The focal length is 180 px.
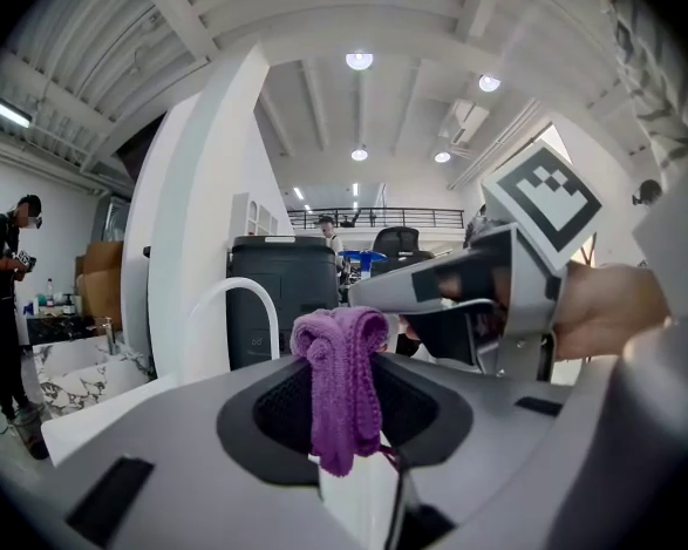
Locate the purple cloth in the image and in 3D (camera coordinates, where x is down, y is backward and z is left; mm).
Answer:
(338, 373), at (48, -80, 3)

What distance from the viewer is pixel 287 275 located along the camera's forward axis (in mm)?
788

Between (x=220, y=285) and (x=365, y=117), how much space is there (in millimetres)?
6310

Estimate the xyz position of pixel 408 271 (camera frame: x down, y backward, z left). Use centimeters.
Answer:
(-0.2, -11.4, -4.3)

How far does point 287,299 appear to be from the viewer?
782 mm

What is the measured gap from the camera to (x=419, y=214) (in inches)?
235.77

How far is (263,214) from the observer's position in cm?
227.1

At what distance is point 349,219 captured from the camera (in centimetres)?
637.8

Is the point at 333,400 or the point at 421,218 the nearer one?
the point at 333,400

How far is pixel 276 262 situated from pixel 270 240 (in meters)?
0.107

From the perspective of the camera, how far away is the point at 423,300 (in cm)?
10.8

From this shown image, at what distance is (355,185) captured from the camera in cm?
596.7

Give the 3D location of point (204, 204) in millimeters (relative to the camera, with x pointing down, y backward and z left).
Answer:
(-264, -535, 528)

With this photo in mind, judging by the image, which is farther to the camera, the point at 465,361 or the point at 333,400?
the point at 465,361

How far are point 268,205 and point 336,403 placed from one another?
10.404 feet

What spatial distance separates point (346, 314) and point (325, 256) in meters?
0.767

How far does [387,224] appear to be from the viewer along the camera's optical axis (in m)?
6.171

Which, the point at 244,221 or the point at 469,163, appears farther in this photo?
the point at 469,163
